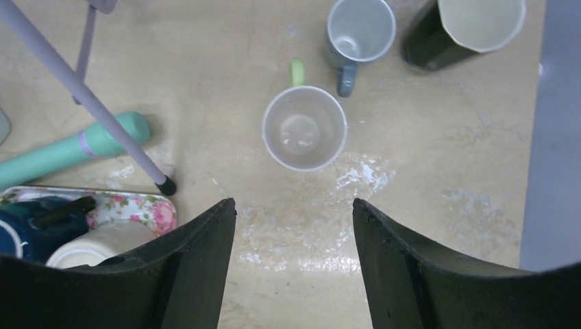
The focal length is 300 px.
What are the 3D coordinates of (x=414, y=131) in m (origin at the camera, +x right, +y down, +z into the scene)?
(0.156, -0.048, 0.390)

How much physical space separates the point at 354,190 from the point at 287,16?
23.8 cm

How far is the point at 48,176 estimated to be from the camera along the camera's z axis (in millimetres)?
370

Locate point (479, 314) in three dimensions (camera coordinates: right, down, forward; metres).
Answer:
(0.032, 0.026, 0.052)

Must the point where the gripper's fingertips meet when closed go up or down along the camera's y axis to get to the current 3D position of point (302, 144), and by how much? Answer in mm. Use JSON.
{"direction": "up", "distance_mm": 56}

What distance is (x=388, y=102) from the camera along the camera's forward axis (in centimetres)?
38.6

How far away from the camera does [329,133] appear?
345 millimetres

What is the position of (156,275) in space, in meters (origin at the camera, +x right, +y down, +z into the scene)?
(-0.031, 0.024, 0.066)

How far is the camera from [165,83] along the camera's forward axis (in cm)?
37.2

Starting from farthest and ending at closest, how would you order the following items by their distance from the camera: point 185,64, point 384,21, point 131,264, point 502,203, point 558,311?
1. point 502,203
2. point 185,64
3. point 384,21
4. point 131,264
5. point 558,311

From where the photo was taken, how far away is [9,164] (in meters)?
0.340

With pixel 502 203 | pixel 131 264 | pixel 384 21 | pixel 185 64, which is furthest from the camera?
pixel 502 203

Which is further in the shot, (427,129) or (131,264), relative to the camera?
(427,129)

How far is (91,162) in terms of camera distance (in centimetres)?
37.3

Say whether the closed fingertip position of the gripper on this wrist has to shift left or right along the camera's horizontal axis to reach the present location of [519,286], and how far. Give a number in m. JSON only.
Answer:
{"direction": "right", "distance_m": 0.034}

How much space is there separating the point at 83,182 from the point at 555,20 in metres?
0.662

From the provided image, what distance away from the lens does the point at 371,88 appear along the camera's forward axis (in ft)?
1.261

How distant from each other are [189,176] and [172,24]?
0.192 metres

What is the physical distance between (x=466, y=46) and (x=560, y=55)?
0.240 m

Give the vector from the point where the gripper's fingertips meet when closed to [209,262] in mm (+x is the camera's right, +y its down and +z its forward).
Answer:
(-29, 7, -43)

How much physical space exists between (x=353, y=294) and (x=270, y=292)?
11.0cm

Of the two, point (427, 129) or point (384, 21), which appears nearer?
point (384, 21)

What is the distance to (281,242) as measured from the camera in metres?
0.390

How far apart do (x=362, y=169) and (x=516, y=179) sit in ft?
0.701

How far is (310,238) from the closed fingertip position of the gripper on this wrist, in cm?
25.3

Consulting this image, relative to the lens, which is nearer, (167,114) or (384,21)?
(384,21)

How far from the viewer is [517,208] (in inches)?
15.82
